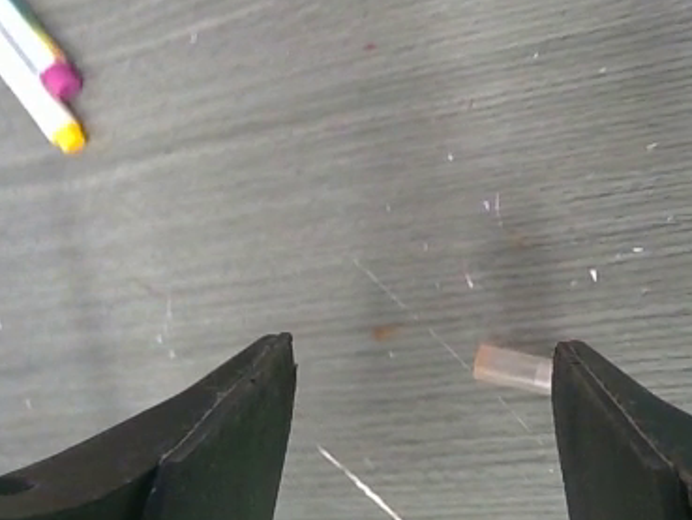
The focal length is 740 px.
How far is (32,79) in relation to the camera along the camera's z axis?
0.247 m

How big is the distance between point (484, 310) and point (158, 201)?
11.0 cm

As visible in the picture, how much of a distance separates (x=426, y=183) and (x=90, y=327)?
0.130m

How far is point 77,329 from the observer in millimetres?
265

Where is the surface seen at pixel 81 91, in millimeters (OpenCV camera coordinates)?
(-84, -54, 249)

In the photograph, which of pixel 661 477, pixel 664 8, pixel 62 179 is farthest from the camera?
pixel 62 179

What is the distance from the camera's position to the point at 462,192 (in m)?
0.204

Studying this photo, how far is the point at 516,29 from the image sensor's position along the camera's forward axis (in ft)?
0.628

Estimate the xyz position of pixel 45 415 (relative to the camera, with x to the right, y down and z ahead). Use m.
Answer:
(-0.106, 0.056, 0.276)

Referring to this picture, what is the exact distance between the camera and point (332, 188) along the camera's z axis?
219mm

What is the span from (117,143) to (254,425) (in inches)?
6.00

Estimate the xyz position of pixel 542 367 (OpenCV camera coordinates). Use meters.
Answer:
(0.055, 0.030, 0.202)

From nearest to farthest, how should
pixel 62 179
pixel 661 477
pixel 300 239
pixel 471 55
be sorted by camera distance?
1. pixel 661 477
2. pixel 471 55
3. pixel 300 239
4. pixel 62 179

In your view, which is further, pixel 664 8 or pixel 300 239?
pixel 300 239

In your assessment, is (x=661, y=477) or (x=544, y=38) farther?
(x=544, y=38)

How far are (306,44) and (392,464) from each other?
12.8 centimetres

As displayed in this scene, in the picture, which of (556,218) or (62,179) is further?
(62,179)

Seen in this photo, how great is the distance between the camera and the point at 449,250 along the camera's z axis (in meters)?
0.208

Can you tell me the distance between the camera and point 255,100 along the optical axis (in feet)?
0.737

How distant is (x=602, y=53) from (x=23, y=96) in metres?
0.181

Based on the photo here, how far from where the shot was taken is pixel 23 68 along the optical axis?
247mm

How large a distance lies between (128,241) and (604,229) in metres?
0.152

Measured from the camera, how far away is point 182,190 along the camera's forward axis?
0.239m
